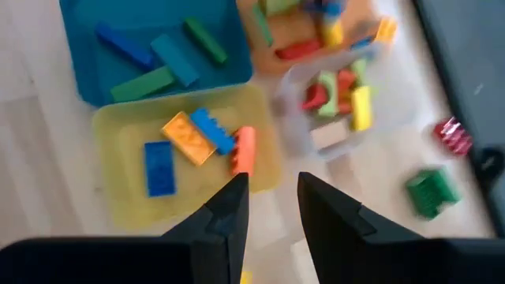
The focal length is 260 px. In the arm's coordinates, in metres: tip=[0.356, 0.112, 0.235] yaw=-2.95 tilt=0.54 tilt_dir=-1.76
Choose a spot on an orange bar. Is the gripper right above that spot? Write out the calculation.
Orange bar: at (244, 150)
Where the gripper would land: (222, 180)
Gap right in the picture ≈ 0.024 m
Gap up in the picture ≈ 0.039 m
Picture right, in the arm's axes = (cos(yaw), sin(yaw)) = (cos(-2.95), sin(-2.95)) = (-0.982, -0.190)
Picture up, in the arm's axes = (-sin(yaw), cos(yaw)) = (0.190, -0.982)
Move = gap right × picture right + gap up × picture up = 0.024 × (-0.982, -0.190) + 0.039 × (0.190, -0.982) = (-0.016, -0.043) m
New position = tip + move = (0.356, 0.112) + (-0.016, -0.043) = (0.340, 0.069) m
Length of the move = √((-0.016)² + (-0.043)²) = 0.046 m
Lined up (within 0.02 m)? 0.046 ≥ 0.02, so no
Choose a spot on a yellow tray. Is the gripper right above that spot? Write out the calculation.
Yellow tray: at (110, 129)
Where the gripper would land: (222, 180)
Gap right in the picture ≈ -0.142 m
Gap up in the picture ≈ 0.062 m
Picture right, in the arm's axes = (cos(yaw), sin(yaw)) = (cos(-2.95), sin(-2.95)) = (-0.982, -0.190)
Picture up, in the arm's axes = (-sin(yaw), cos(yaw)) = (0.190, -0.982)
Move = gap right × picture right + gap up × picture up = -0.142 × (-0.982, -0.190) + 0.062 × (0.190, -0.982) = (0.151, -0.034) m
New position = tip + move = (0.356, 0.112) + (0.151, -0.034) = (0.507, 0.078) m
Length of the move = √(0.151² + (-0.034)²) = 0.155 m
Lined up (within 0.02 m)? 0.155 ≥ 0.02, so no
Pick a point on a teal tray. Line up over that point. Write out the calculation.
Teal tray: at (79, 71)
Where the gripper would land: (222, 180)
Gap right in the picture ≈ -0.166 m
Gap up in the picture ≈ 0.119 m
Picture right, in the arm's axes = (cos(yaw), sin(yaw)) = (cos(-2.95), sin(-2.95)) = (-0.982, -0.190)
Picture up, in the arm's axes = (-sin(yaw), cos(yaw)) = (0.190, -0.982)
Move = gap right × picture right + gap up × picture up = -0.166 × (-0.982, -0.190) + 0.119 × (0.190, -0.982) = (0.186, -0.085) m
New position = tip + move = (0.356, 0.112) + (0.186, -0.085) = (0.542, 0.027) m
Length of the move = √(0.186² + (-0.085)²) = 0.205 m
Lined up to begin with (within 0.02 m)? 0.205 ≥ 0.02, so no
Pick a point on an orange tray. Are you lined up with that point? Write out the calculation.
Orange tray: at (359, 19)
Where the gripper would land: (222, 180)
Gap right in the picture ≈ 0.207 m
Gap up in the picture ≈ 0.254 m
Picture right, in the arm's axes = (cos(yaw), sin(yaw)) = (cos(-2.95), sin(-2.95)) = (-0.982, -0.190)
Picture up, in the arm's axes = (-sin(yaw), cos(yaw)) = (0.190, -0.982)
Move = gap right × picture right + gap up × picture up = 0.207 × (-0.982, -0.190) + 0.254 × (0.190, -0.982) = (-0.155, -0.289) m
New position = tip + move = (0.356, 0.112) + (-0.155, -0.289) = (0.201, -0.177) m
Length of the move = √((-0.155)² + (-0.289)²) = 0.328 m
Lined up (within 0.02 m)? 0.328 ≥ 0.02, so no
